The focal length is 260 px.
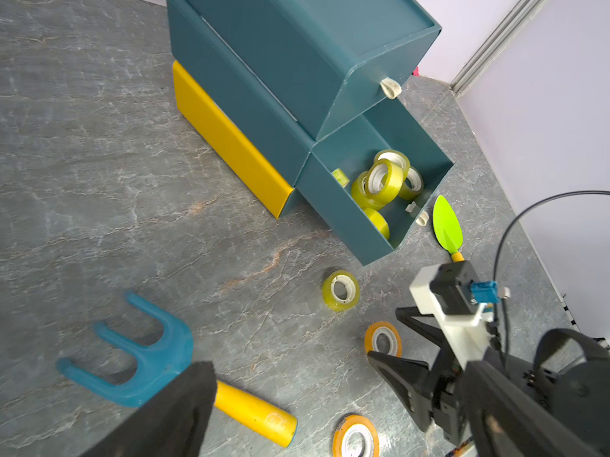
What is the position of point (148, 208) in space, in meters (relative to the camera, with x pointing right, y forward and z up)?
(-0.178, 0.327, 0.022)

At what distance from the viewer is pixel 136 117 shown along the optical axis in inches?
14.50

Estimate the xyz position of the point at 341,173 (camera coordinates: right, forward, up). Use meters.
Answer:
(0.049, 0.334, 0.067)

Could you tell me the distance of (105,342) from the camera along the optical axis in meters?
0.267

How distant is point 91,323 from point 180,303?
2.84 inches

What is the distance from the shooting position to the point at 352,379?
1.038ft

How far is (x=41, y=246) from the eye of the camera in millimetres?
282

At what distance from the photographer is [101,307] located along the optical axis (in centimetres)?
27.6

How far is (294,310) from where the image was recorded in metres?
0.329

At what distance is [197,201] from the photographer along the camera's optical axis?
1.140 feet

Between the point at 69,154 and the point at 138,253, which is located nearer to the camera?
the point at 138,253

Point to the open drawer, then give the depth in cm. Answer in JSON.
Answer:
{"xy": [337, 211], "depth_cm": 27.6}

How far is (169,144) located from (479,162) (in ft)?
2.200

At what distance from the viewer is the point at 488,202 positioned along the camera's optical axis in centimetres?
56.4

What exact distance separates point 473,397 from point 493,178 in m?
0.704

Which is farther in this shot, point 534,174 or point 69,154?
point 534,174

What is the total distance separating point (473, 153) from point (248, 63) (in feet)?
2.026

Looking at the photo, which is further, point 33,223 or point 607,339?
point 607,339
